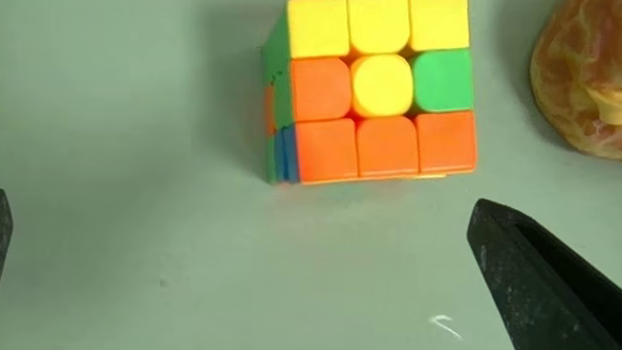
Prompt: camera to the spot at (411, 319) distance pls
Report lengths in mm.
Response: Approx. 254 mm

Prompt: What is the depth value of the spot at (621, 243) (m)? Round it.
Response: Approx. 0.27 m

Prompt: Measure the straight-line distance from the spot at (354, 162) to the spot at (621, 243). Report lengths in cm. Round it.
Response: Approx. 14 cm

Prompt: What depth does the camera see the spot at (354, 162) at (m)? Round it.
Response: Approx. 0.19 m

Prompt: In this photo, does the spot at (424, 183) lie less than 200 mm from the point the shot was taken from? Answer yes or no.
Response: No

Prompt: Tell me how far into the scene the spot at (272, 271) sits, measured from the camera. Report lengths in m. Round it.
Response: Approx. 0.24 m

